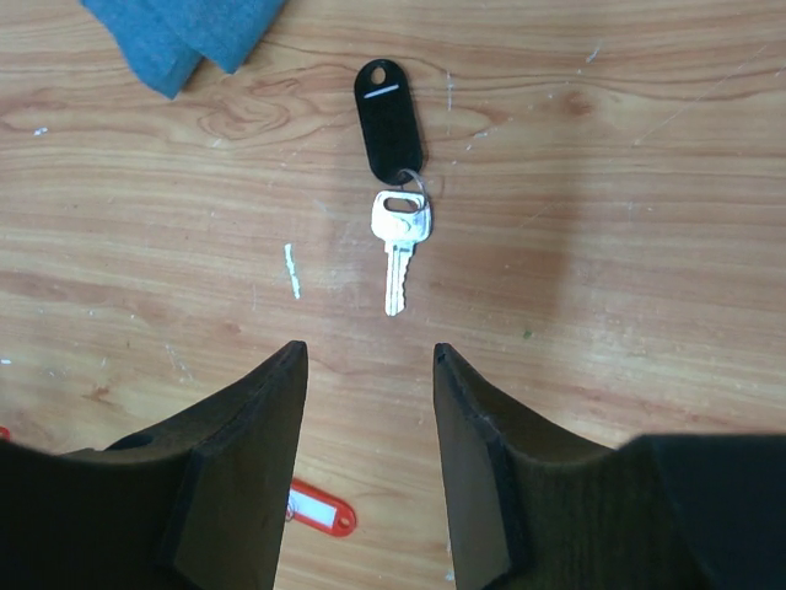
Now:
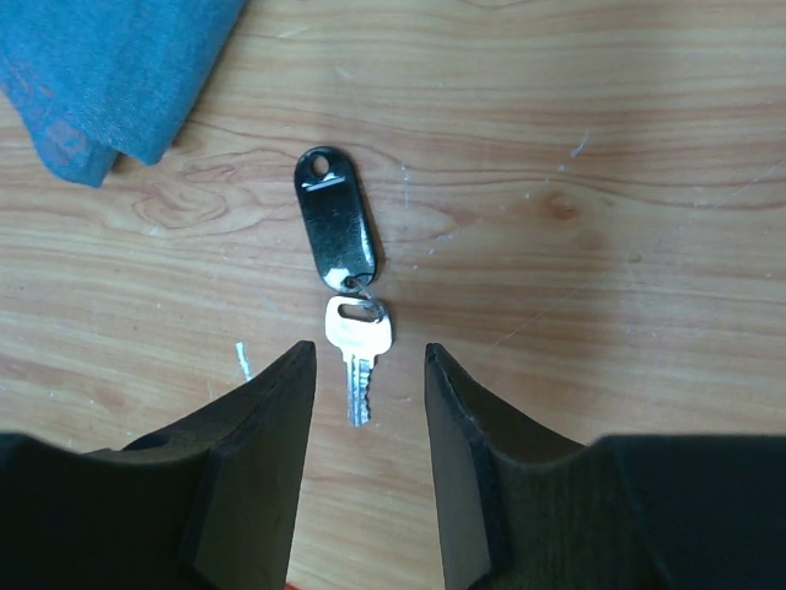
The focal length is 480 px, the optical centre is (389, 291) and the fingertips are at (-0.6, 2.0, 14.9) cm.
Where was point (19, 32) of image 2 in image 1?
out of view
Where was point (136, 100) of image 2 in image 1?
[227, 11]
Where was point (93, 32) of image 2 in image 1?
out of view
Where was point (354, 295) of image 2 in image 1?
[399, 189]
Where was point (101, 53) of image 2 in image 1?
out of view
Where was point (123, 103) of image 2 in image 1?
[216, 13]
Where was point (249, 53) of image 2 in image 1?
out of view
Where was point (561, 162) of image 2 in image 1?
[579, 67]
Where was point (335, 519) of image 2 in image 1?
[365, 412]
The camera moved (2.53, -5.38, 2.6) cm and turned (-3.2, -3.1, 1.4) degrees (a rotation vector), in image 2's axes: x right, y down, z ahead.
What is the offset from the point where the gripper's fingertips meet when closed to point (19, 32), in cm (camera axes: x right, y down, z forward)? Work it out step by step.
Match in image 1: out of view, so can't triangulate
Estimated depth ≈ 15.5 cm
Right of the camera ≈ -12.1 cm
Down from the camera ≈ -8.5 cm
Offset = (right, down, depth) - fingertips = (-12.1, -8.5, 15.5) - (-0.6, 2.0, 14.9) = (-11.5, -10.5, 0.6) cm
Between the fingers? no
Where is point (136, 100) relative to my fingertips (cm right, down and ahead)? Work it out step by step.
Match in image 1: (227, 11)
Lens distortion: small
Corrected for the turn = (227, 11) rotated by (3.2, 3.1, -1.4) degrees = (243, -17)
Parallax in y = -17 - 100 = -117 px
Pixels from centre = -17 - 291 = -308 px
Depth = (focal length × move down - pixels from centre × move ahead) / parallax = (480 × (-5.38) - (-308) × 2.6) / (-117) = (-2582.4 - (-800.8)) / (-117) = -1781.6 / (-117) = 15.2 cm
Right of the camera ≈ -8.1 cm
Down from the camera ≈ -6.2 cm
Offset = (right, down, depth) - fingertips = (-8.1, -6.2, 15.2) - (-0.6, 2.0, 14.9) = (-7.5, -8.2, 0.3) cm
Between the fingers? no
